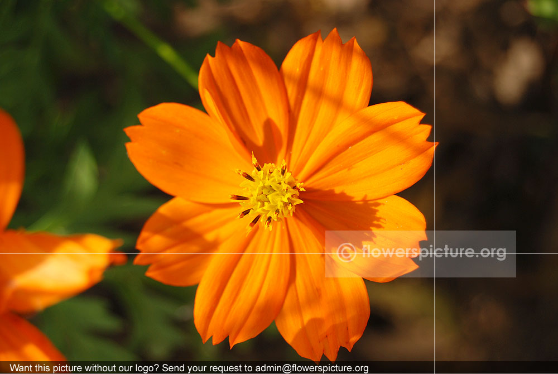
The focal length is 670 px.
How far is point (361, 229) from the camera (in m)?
0.116
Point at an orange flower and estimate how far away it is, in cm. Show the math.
Location: (273, 190)
Opposite edges: (232, 344), (335, 29)
Size in the image = sqrt((335 - 232)**2 + (344 - 29)**2) = 331 px
Physical size ~ 5.8 cm
Distance = focal length * physical size / size in the image = 670 * 5.8 / 331 = 11.7 cm
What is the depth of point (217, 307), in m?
0.118
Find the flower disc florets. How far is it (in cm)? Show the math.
Location: (268, 193)
Opposite edges: (248, 229), (286, 164)
Size in the image = sqrt((286 - 248)**2 + (229 - 164)**2) = 75 px
Physical size ~ 1.3 cm
Distance = focal length * physical size / size in the image = 670 * 1.3 / 75 = 11.6 cm
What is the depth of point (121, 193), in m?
0.161
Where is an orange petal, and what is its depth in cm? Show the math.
Location: (320, 301)
Opposite edges: (297, 211), (334, 360)
Size in the image = sqrt((334 - 297)**2 + (360 - 211)**2) = 154 px
Physical size ~ 2.7 cm
Distance = focal length * physical size / size in the image = 670 * 2.7 / 154 = 11.7 cm
